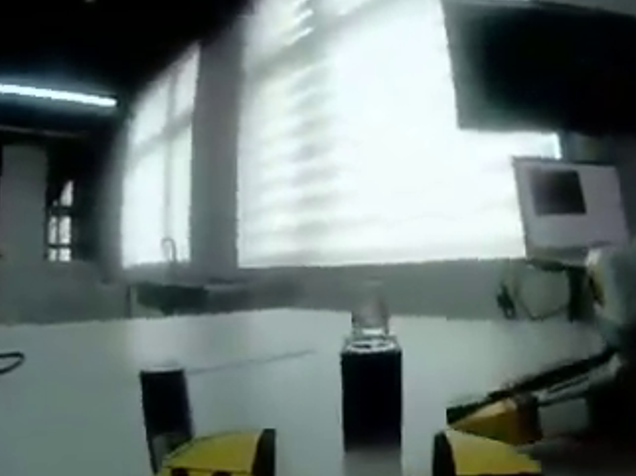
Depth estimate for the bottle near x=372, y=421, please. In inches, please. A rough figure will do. 7 in.
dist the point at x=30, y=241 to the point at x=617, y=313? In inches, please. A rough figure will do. 200 in.
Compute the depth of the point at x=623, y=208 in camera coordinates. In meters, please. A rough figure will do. 0.94 m.
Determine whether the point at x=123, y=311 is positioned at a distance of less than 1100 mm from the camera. No.
